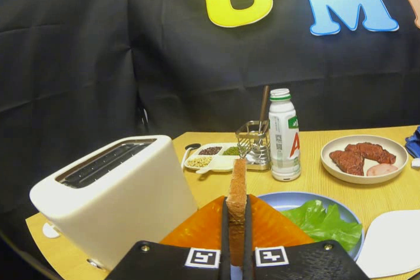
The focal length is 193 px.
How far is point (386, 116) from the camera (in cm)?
57.8
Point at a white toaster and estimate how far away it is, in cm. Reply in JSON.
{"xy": [118, 193], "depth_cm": 13.8}
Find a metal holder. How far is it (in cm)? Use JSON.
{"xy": [253, 144], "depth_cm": 44.6}
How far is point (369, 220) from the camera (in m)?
0.199
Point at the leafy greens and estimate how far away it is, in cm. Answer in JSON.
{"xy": [324, 223], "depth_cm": 21.0}
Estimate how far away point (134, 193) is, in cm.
15.8
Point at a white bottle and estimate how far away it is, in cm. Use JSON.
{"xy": [284, 134], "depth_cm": 35.3}
